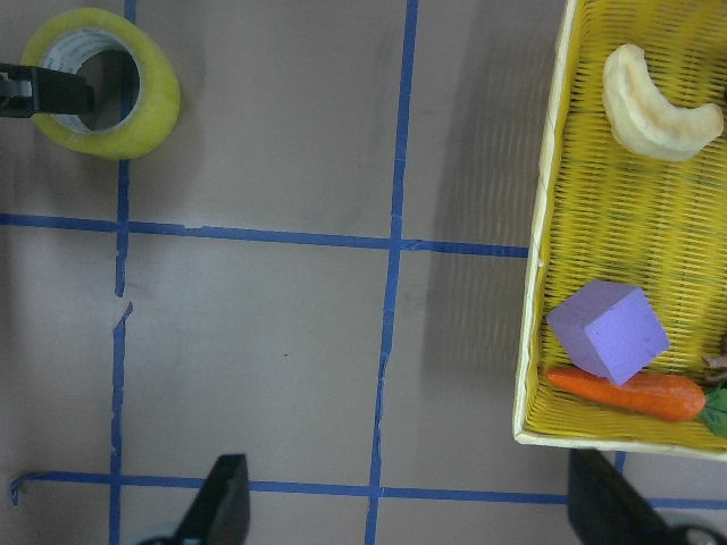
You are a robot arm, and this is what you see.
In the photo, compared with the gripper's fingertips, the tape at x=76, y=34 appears higher.
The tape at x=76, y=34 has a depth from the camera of 16 inches.
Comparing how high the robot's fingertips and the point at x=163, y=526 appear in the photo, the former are higher.
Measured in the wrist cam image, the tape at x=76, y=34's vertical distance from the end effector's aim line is 9 inches up.
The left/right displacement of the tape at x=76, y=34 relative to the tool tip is 9 inches to the left.
